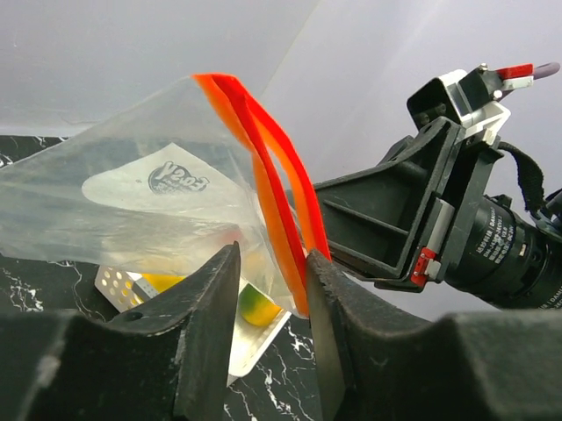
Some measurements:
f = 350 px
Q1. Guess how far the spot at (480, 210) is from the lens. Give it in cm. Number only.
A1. 19

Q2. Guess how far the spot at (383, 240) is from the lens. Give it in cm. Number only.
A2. 19

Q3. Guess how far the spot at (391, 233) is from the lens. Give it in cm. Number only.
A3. 19

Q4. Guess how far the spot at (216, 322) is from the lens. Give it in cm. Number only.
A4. 10

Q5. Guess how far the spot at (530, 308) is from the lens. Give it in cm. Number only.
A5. 20

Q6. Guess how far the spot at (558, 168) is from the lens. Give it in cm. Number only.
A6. 54

